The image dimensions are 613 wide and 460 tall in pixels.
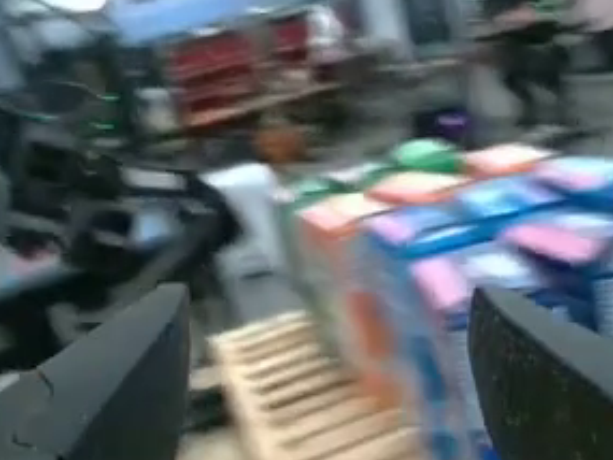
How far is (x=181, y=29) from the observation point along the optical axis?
3.99 metres

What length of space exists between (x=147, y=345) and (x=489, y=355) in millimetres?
48

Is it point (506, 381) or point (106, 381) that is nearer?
point (106, 381)

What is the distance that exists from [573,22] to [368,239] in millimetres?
4548

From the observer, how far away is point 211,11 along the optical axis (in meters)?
4.02

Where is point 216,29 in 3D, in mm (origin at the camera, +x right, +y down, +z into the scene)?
(-540, -1192, 4029)

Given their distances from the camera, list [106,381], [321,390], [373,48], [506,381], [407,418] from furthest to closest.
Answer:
[373,48], [321,390], [407,418], [506,381], [106,381]

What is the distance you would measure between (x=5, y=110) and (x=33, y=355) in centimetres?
28.2

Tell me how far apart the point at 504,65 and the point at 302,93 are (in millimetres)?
1297

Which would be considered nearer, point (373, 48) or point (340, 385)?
point (340, 385)

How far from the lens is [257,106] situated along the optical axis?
412.7 centimetres

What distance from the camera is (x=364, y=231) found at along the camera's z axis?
0.34 m

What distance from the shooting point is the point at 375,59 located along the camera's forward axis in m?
4.27

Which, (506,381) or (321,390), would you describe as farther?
(321,390)

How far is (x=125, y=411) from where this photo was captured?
2.84 inches

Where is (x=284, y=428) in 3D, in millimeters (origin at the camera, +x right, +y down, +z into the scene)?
(-13, 110, 390)

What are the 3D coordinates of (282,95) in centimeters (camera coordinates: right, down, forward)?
(-14.9, -81.3, 415.5)

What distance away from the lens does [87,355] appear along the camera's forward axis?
78 millimetres

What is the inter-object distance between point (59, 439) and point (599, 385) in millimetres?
54

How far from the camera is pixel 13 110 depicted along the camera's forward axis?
63.1 centimetres

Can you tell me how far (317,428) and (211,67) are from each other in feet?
12.68

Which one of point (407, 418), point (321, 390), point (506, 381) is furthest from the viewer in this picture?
point (321, 390)

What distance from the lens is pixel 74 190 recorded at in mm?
652
